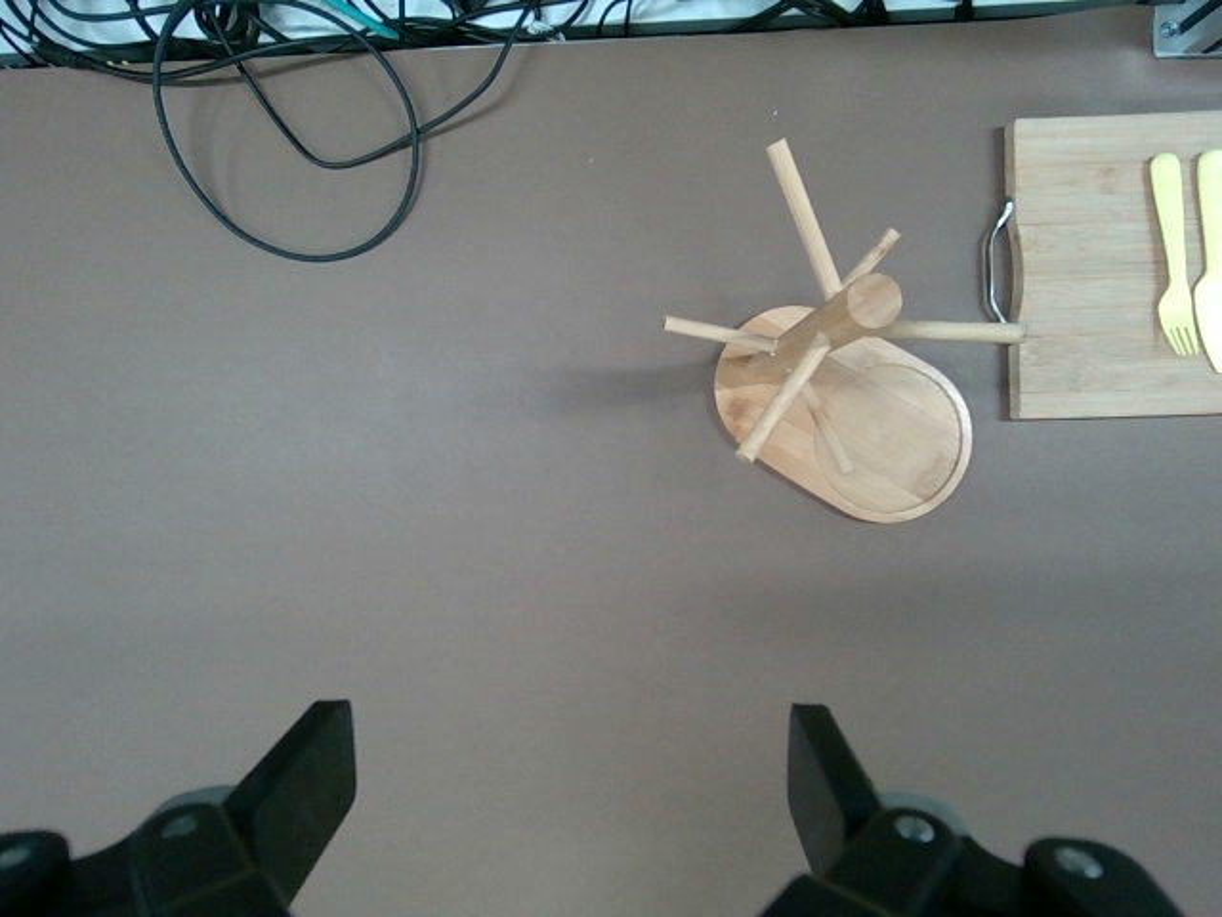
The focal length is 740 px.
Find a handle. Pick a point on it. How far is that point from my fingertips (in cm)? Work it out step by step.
Where the fingertips would meet: pixel (570, 746), depth: about 16.4 cm
Handle: pixel (1165, 167), depth: about 57.6 cm
Ahead = object depth - fingertip depth = 57.6 - 16.4 = 41.2 cm
Right of the fingertips: about 44.1 cm
Down from the fingertips: about -29.7 cm
Distance = sqrt(ahead^2 + right^2 + down^2) = sqrt(41.2^2 + 44.1^2 + (-29.7)^2) = 67.3 cm
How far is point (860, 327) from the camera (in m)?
0.327
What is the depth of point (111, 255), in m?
0.620
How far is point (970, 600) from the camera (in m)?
0.610
